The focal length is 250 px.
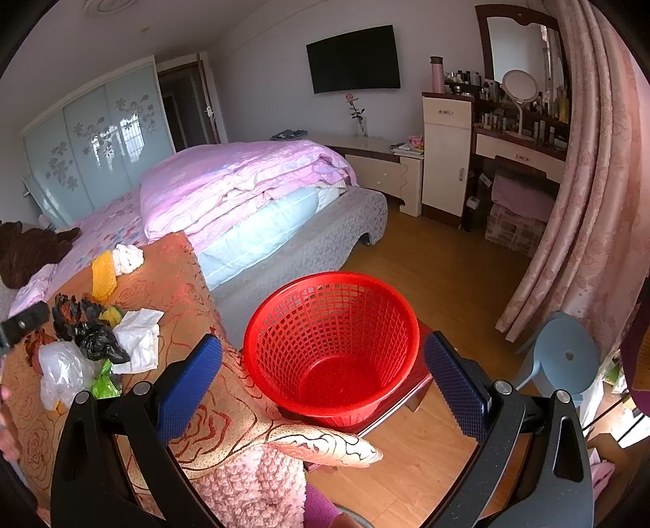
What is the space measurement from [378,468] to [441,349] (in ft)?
2.297

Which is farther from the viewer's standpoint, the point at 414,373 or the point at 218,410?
the point at 414,373

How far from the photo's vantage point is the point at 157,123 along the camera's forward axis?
8.192 feet

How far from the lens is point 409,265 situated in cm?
116.9

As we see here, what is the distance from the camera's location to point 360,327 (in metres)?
0.390

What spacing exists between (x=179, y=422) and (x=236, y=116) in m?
4.139

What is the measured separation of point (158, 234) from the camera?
0.660 metres

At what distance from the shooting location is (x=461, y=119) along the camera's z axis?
3.106ft

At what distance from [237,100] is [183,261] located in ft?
12.181

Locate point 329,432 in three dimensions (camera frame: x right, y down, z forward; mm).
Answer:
(7, 183, 235)

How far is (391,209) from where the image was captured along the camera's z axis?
160.7cm

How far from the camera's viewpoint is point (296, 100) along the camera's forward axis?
2.204 metres

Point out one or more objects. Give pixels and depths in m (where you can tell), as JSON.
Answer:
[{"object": "red mesh basket", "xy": [333, 341]}, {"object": "blue plastic stool", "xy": [564, 357]}, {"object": "dresser", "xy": [516, 154], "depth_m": 0.823}, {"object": "pink curtain", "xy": [589, 203]}]

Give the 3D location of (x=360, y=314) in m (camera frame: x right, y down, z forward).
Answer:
(0.058, 0.071, 0.374)

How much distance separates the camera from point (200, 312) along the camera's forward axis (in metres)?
0.271

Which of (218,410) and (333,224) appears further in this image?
(333,224)

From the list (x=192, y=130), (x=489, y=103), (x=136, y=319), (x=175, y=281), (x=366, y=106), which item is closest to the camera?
(x=136, y=319)

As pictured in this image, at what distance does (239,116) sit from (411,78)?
2817 mm
